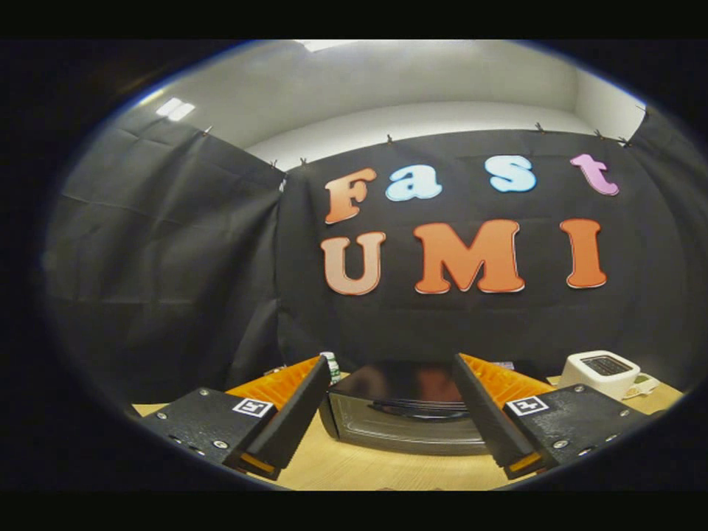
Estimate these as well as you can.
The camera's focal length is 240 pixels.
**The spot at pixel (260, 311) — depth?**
116.5 cm

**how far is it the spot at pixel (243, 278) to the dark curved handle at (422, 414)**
108.9 cm

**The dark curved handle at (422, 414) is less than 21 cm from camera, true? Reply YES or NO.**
NO

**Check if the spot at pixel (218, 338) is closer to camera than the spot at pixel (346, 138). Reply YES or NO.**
YES

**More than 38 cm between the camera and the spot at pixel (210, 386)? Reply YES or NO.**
YES

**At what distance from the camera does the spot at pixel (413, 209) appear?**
91.2 cm

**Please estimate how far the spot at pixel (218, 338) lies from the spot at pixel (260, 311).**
28.3 cm

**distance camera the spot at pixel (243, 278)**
112.8 cm

